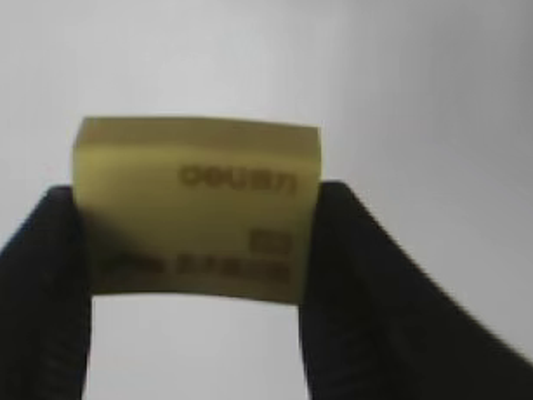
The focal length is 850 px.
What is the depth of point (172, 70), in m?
0.252
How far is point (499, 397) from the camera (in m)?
0.071
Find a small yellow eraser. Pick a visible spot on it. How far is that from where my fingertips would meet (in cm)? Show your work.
Where the fingertips would meet: at (200, 253), depth ≈ 12.1 cm
Small yellow eraser: at (195, 206), depth ≈ 10.6 cm
Ahead = object depth − fingertip depth = 10.6 − 12.1 = -1.5 cm
Right of the fingertips ≈ 0.0 cm
Down from the fingertips ≈ -0.9 cm
Total distance = √(ahead² + right² + down²) = √((-1.5)² + 0.0² + (-0.9)²) = 1.7 cm
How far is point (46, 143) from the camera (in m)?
0.263
